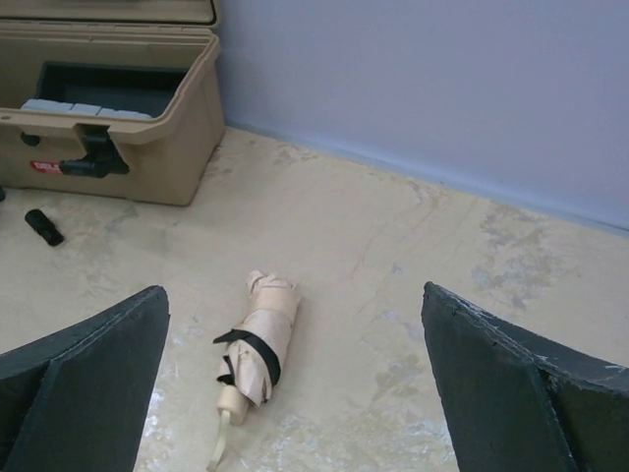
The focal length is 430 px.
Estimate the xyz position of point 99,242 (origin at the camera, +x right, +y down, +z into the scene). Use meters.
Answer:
(-0.323, 0.010, 0.628)

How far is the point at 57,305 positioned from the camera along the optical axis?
562 mm

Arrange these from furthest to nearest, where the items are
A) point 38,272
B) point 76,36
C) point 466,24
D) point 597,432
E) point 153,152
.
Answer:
point 76,36 > point 38,272 > point 153,152 > point 466,24 > point 597,432

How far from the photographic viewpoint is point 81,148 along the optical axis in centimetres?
58.8

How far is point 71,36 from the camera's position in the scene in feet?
2.224

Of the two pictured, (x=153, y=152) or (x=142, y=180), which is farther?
(x=142, y=180)

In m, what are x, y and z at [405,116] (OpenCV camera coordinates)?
(0.136, -0.179, 0.648)

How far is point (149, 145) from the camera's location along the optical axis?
21.47 inches

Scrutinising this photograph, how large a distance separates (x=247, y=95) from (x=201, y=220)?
0.253 m

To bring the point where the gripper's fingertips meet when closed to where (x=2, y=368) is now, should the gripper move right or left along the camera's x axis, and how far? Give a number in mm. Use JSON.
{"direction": "left", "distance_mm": 49}

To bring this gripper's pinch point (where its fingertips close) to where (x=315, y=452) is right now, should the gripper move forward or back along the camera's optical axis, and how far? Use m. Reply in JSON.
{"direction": "forward", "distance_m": 0.293}

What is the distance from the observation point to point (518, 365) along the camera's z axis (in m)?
0.087

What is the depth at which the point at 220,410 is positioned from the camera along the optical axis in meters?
0.433

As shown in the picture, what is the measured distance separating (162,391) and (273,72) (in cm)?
50.4

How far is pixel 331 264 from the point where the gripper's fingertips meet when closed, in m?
0.443

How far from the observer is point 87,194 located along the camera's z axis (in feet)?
2.262

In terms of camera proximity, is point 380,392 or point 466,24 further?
point 466,24

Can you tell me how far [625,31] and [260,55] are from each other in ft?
1.554

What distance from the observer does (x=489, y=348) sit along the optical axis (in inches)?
3.84

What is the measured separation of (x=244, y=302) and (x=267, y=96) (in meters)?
0.373

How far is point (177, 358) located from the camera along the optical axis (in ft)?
1.675

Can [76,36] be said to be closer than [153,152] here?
No

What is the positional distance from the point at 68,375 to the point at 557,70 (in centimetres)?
59.1

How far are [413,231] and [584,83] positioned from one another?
0.270m

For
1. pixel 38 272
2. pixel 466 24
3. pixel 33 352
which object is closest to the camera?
pixel 33 352

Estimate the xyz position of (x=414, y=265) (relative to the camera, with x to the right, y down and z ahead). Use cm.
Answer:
(13.5, 4.0, 58.5)

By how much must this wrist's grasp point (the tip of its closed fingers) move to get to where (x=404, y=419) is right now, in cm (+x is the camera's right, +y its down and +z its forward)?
(10.4, 16.9, 31.2)
